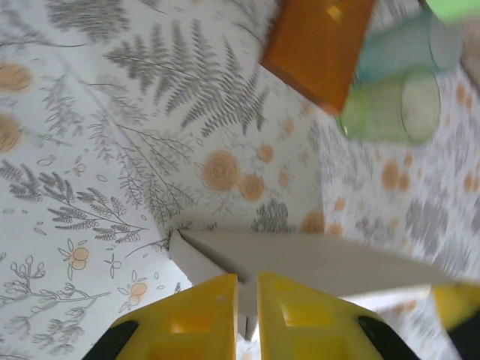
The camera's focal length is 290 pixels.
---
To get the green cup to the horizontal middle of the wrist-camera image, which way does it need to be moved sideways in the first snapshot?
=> left
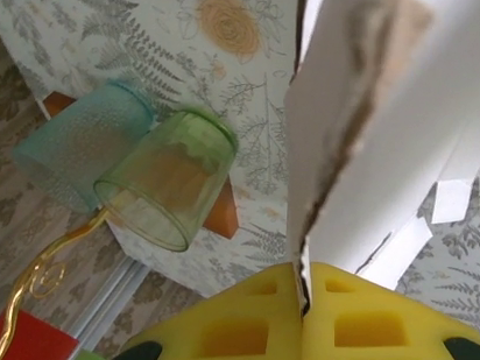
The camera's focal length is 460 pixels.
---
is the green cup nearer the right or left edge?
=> left
